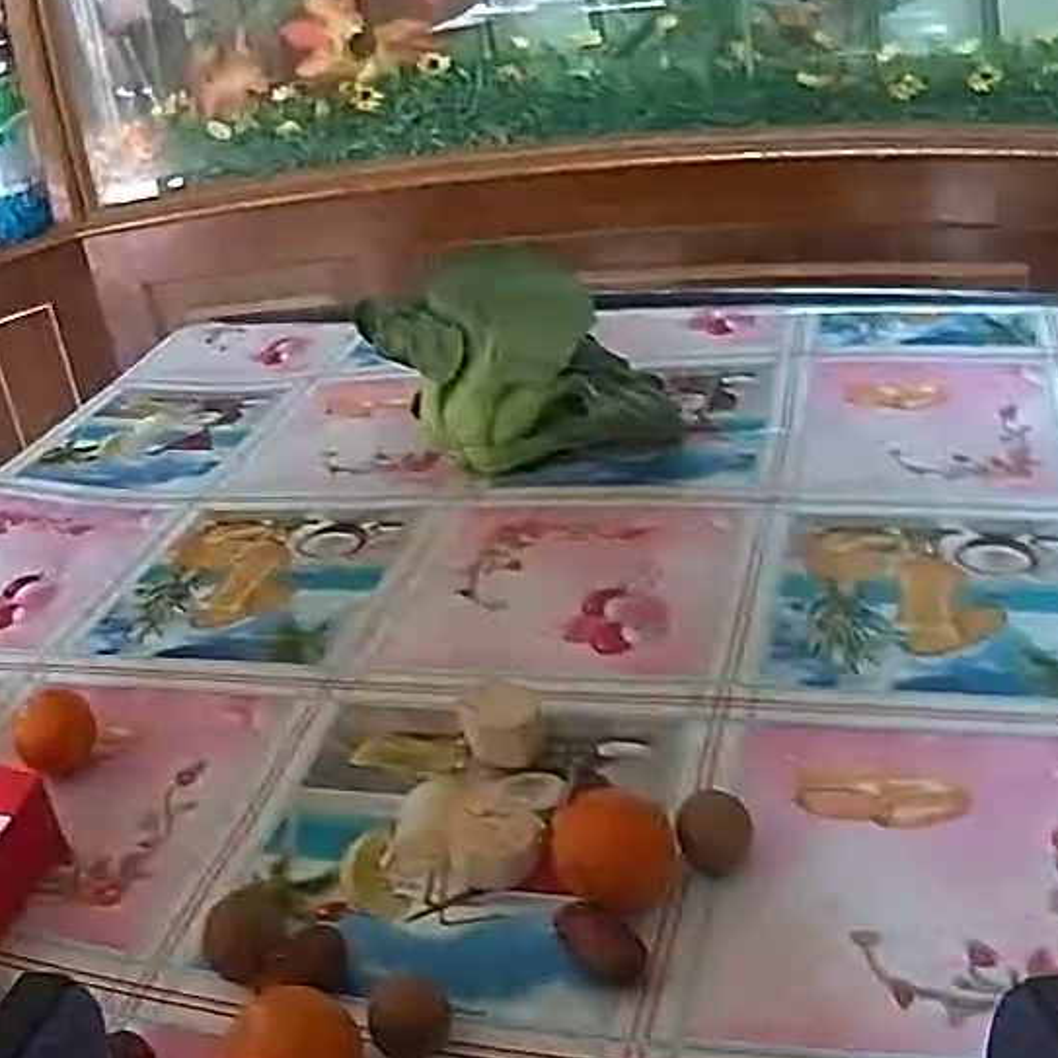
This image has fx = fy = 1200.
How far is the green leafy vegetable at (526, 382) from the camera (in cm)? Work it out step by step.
Actual size ≈ 10.7 cm
Endpoints: (448, 260), (572, 453)
Apparent size = sqrt((572 - 448)^2 + (453 - 260)^2) = 229 px
Distance from the camera = focal length * actual size / apparent size = 1200 * 10.7 / 229 = 56.1 cm
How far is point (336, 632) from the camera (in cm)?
46.2
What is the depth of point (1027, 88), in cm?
117.2
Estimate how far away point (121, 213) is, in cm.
145.3
